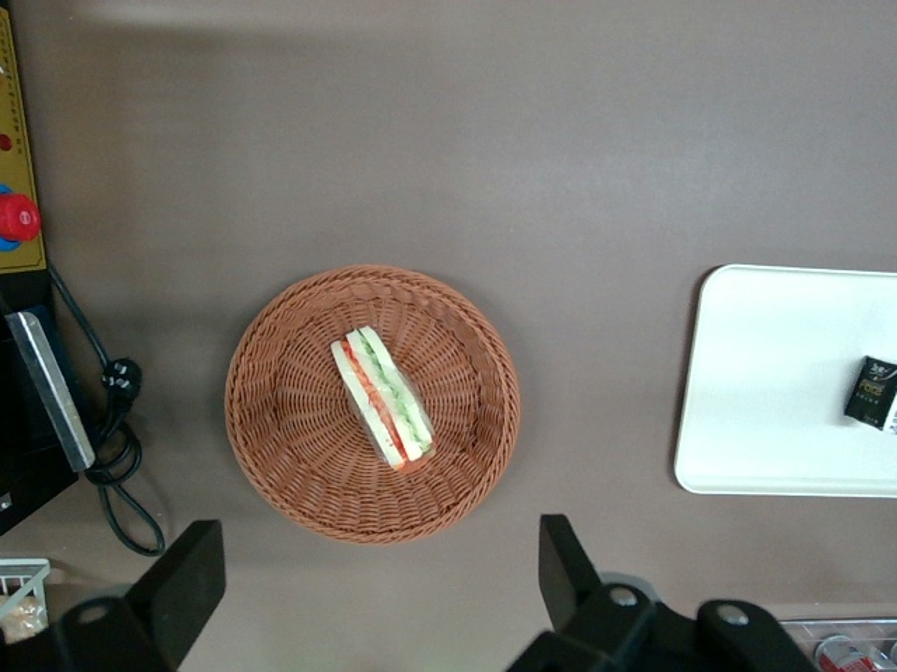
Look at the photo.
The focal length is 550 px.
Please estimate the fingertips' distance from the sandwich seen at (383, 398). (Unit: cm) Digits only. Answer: 34.8
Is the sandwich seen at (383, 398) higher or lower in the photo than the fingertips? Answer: higher
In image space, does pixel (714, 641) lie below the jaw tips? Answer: yes
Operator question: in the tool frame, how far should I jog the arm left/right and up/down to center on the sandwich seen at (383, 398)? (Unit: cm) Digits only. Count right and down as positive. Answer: (-5.0, 5.6)
